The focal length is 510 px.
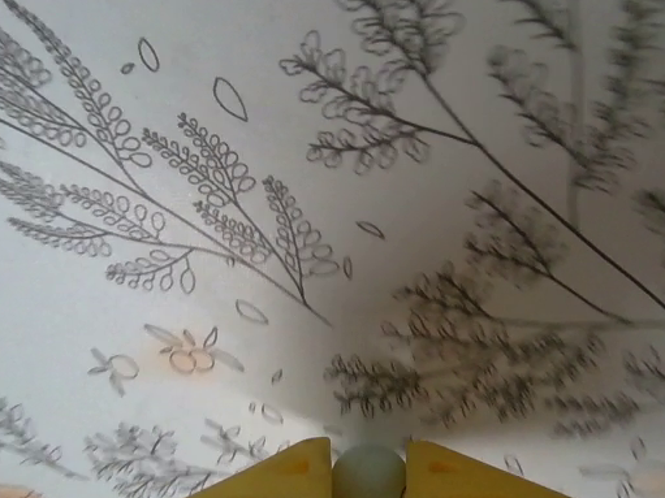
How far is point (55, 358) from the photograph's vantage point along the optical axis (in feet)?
0.34

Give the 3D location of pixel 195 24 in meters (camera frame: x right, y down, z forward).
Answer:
(-0.019, -0.032, 0.075)

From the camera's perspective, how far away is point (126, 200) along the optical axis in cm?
8.7

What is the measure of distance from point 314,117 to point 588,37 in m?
0.04

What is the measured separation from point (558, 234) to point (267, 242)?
0.05 m

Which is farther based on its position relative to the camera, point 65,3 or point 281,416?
point 281,416

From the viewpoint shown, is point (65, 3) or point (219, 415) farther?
point (219, 415)

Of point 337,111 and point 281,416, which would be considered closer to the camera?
point 337,111

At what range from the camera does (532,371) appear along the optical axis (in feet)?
0.29

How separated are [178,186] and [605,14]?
6.8 centimetres

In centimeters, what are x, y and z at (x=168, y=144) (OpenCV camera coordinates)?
(-2.6, -1.6, 8.2)

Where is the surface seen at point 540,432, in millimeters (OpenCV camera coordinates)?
(41, 36, 95)

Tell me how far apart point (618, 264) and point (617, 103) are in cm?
2.6

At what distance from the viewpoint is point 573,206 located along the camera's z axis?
0.253 ft

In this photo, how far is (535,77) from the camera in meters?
0.07

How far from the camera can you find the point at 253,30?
0.243 ft

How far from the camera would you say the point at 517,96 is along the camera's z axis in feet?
0.24

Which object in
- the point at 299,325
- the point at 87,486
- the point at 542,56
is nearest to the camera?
the point at 542,56

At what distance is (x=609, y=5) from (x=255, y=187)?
57 mm

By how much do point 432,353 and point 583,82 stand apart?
0.05 metres

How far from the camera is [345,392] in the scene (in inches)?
3.82

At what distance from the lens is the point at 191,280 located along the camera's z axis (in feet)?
0.30

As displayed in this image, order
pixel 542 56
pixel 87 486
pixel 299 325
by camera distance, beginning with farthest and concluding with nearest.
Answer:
pixel 87 486
pixel 299 325
pixel 542 56
